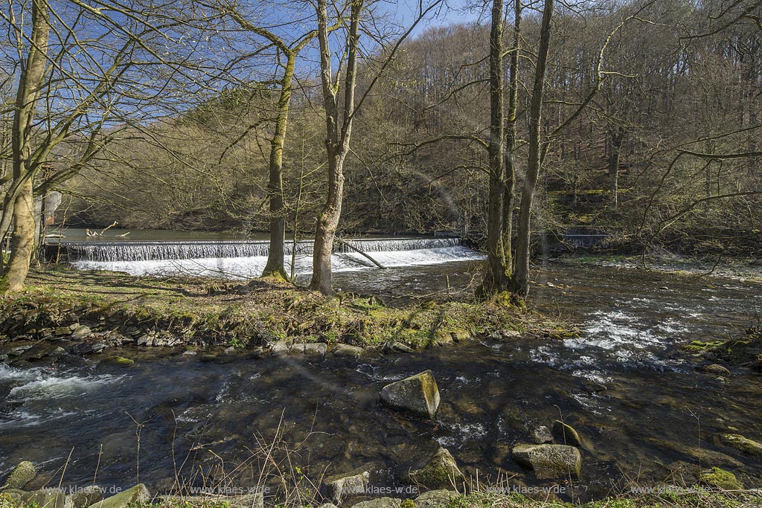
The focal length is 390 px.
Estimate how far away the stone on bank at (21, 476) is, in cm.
312.3
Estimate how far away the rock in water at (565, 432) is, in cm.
386.3
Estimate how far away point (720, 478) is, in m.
3.092
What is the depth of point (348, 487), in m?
3.078
